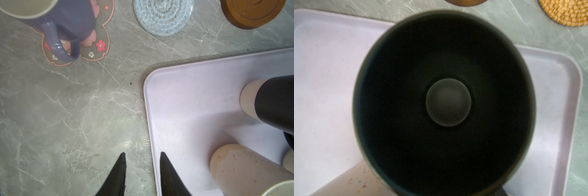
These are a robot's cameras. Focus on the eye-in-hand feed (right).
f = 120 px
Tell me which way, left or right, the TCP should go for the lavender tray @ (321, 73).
left
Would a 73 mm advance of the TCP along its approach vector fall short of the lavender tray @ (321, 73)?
yes
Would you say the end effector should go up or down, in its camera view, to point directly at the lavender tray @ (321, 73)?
up
